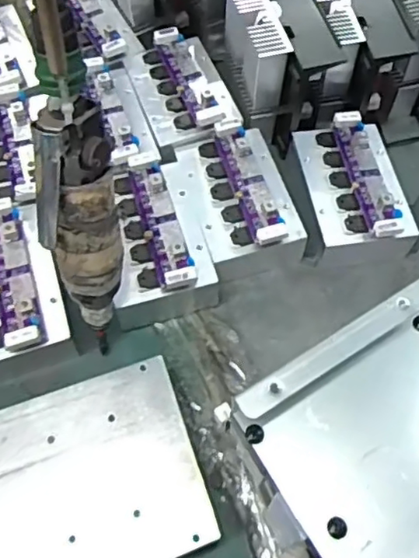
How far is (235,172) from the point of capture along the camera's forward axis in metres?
0.495

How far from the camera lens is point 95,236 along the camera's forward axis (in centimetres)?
36.4

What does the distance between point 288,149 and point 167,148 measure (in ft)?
0.379

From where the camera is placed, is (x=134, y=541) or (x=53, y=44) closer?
(x=53, y=44)

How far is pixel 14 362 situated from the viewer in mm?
477

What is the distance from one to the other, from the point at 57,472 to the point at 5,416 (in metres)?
0.051

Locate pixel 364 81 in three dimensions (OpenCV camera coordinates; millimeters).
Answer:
(133, -171, 494)

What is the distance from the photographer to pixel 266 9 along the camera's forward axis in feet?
1.586

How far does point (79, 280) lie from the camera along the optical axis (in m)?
0.390

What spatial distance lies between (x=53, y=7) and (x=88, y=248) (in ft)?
0.504

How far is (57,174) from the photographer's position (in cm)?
32.7

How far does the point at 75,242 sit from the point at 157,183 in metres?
0.134

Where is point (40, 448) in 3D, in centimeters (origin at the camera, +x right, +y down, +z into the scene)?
(-10.9, 10.6, 39.9)

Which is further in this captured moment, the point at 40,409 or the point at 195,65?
the point at 195,65

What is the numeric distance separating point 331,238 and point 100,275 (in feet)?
0.647

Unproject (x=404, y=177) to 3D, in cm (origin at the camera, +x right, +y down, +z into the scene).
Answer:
(18.4, -9.6, 55.0)

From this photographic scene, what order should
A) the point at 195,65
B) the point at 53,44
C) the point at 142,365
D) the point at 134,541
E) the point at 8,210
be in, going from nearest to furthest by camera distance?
1. the point at 53,44
2. the point at 134,541
3. the point at 142,365
4. the point at 8,210
5. the point at 195,65

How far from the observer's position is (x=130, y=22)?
1.872ft

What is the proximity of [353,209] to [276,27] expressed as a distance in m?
0.165

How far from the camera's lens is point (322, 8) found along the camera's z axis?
0.490 metres

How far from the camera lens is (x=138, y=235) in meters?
0.469

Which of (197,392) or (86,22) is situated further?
(86,22)

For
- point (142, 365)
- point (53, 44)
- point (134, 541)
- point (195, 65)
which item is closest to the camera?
point (53, 44)
